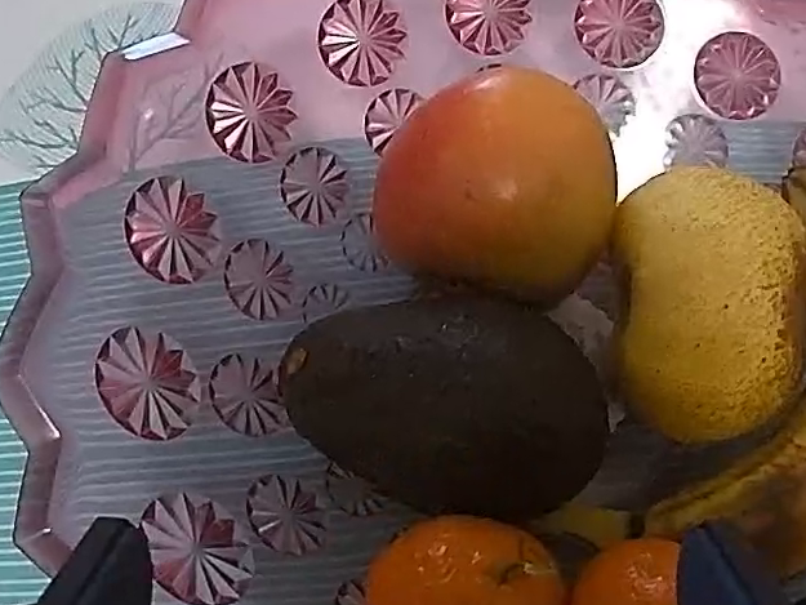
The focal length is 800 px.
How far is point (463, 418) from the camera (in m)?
0.180
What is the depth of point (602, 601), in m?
0.156
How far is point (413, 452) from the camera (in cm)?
18.1
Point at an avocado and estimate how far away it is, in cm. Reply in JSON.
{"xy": [462, 405], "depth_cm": 18.0}
